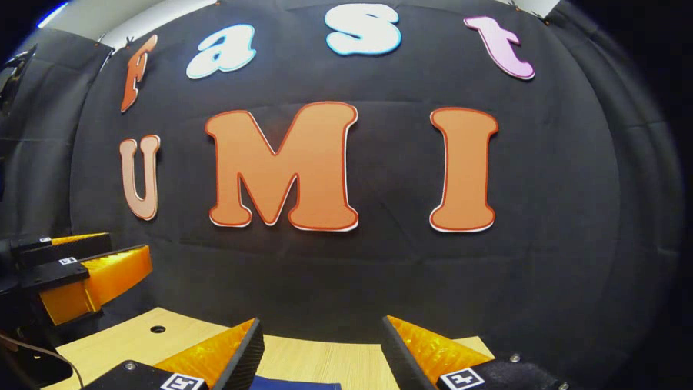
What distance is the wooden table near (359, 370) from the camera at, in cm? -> Depth: 42.4 centimeters.
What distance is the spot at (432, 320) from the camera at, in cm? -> Depth: 51.7 centimeters.
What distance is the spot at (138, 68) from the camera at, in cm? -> Depth: 51.8 centimeters.
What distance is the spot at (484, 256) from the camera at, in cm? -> Depth: 48.5 centimeters.
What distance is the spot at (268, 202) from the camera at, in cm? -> Depth: 51.8 centimeters.
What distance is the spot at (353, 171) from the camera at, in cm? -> Depth: 49.5 centimeters.
